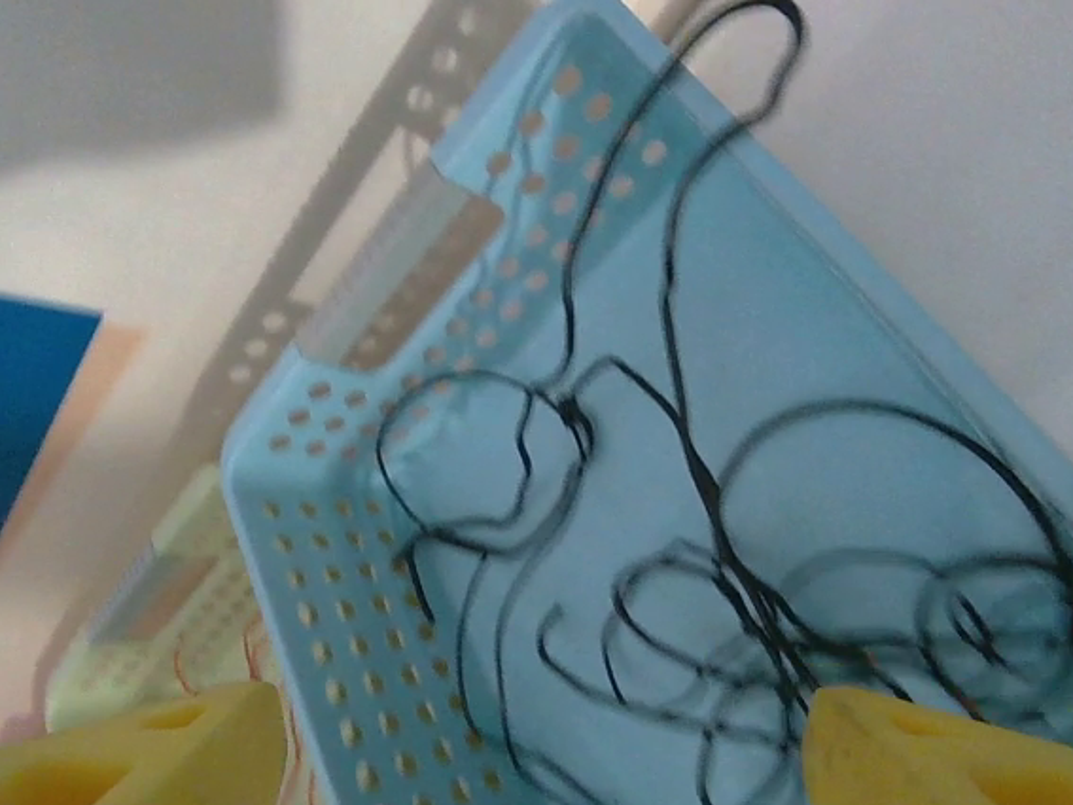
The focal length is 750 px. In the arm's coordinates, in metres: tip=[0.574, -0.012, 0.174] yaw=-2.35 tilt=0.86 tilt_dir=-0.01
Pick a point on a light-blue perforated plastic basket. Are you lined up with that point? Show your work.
Light-blue perforated plastic basket: at (369, 626)
Going straight down, the gripper lands at: (874, 621)
Offset right in the picture ≈ -0.166 m
Offset up in the picture ≈ -0.010 m
Picture right, in the arm's axes = (cos(yaw), sin(yaw)) = (cos(-2.35), sin(-2.35)) = (-0.703, -0.711)
Picture up, in the arm's axes = (-sin(yaw), cos(yaw)) = (0.711, -0.703)
Move = offset right × picture right + offset up × picture up = -0.166 × (-0.703, -0.711) + (-0.010) × (0.711, -0.703) = (0.110, 0.125) m
New position = tip + move = (0.574, -0.012) + (0.110, 0.125) = (0.684, 0.113) m
Length of the move = √(0.110² + 0.125²) = 0.167 m
Lined up (within 0.02 m)? 0.167 ≥ 0.02, so no
